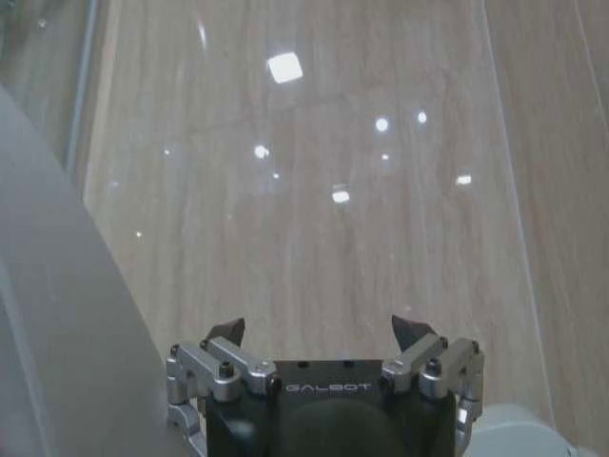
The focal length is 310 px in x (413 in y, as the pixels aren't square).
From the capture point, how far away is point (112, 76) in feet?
3.214

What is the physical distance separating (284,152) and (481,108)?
430mm

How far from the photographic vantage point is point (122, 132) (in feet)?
3.018

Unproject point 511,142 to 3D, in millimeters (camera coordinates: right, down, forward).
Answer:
(401, -137, 608)

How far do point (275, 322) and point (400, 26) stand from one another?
0.584 m

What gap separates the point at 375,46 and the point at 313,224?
34.9 centimetres

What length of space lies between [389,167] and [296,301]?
29.7cm

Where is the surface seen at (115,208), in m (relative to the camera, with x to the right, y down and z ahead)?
(-0.551, -0.055, 0.872)

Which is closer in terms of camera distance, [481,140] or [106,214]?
[481,140]

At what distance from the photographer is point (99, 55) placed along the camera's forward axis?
1.016 metres

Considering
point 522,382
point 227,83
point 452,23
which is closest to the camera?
point 522,382

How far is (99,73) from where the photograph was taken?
3.265ft

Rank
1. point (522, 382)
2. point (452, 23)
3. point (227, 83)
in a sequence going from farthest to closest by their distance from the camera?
1. point (227, 83)
2. point (452, 23)
3. point (522, 382)

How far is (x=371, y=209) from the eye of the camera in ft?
2.166

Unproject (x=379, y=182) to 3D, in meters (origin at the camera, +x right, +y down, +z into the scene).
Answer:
(0.151, -0.084, 0.665)

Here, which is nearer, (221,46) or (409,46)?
(409,46)

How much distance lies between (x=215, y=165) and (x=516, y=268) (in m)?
0.692

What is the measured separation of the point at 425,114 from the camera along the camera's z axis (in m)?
0.659

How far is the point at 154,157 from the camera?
86.6 centimetres

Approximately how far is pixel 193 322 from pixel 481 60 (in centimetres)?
77.8

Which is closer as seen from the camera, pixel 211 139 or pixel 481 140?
pixel 481 140

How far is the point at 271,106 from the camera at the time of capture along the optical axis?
783 mm

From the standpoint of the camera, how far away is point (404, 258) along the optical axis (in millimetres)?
623
